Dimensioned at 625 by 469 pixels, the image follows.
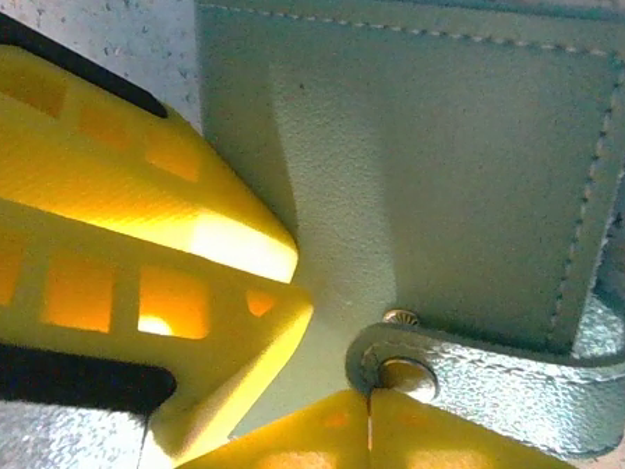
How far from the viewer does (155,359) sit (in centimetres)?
6.5

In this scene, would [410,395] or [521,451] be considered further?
[410,395]

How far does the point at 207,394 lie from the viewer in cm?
6.6

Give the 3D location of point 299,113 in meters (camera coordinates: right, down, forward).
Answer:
(-0.002, -0.020, 0.091)

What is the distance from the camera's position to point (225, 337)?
7.4 centimetres

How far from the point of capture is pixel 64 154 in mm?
81

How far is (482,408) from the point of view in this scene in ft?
0.275

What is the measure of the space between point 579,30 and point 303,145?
0.046m

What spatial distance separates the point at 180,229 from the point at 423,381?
0.153 feet

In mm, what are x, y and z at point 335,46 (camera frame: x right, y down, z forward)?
(4, -29, 82)

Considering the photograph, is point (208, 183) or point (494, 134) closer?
point (494, 134)

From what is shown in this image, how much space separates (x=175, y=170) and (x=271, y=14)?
3.1cm

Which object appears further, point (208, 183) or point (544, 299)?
point (208, 183)

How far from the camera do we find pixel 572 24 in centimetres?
6.2

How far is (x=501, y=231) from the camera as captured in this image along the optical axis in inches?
2.98

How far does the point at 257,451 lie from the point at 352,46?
0.058m

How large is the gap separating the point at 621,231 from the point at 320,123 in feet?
0.164

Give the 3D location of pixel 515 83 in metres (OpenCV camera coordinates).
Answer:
(0.026, -0.020, 0.068)

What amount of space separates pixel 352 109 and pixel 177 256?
1.33 inches

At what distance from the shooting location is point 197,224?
3.65 inches

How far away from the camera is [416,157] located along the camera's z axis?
3.14 inches
